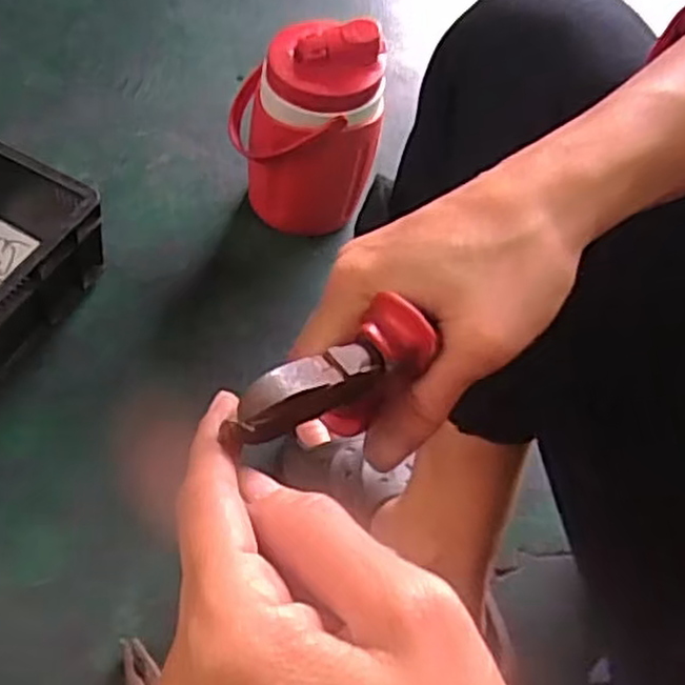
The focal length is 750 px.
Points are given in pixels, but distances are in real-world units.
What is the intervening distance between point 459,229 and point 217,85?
75.8cm

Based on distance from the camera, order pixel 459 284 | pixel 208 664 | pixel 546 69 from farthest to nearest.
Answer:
pixel 546 69
pixel 459 284
pixel 208 664

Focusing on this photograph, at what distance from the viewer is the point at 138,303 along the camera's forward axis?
730 mm

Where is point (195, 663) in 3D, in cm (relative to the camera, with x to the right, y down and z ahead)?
(-3.2, 6.6, 16.6)

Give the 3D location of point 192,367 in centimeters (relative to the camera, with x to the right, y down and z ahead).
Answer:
(-14.6, 2.3, 71.7)

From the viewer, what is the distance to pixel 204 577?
176 mm

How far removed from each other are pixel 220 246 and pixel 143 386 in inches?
6.94

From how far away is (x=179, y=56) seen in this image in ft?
3.10

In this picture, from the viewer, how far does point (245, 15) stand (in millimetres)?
1027

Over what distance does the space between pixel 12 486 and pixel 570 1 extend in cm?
53.7

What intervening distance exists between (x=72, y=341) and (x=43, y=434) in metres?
0.10

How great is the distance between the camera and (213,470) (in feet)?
0.66

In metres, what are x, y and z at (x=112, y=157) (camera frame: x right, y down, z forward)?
(-0.270, -0.216, 0.830)

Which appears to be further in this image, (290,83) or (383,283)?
(290,83)

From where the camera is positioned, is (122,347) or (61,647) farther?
(122,347)

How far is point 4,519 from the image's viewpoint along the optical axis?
1.950 feet

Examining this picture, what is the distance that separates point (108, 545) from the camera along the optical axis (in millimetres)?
602

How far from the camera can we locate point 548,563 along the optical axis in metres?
0.67

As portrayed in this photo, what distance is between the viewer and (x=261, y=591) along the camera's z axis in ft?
0.57

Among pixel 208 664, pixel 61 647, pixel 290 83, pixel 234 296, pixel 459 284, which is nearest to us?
pixel 208 664

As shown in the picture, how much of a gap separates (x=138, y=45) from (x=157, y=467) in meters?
0.60

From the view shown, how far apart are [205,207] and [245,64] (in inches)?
10.79
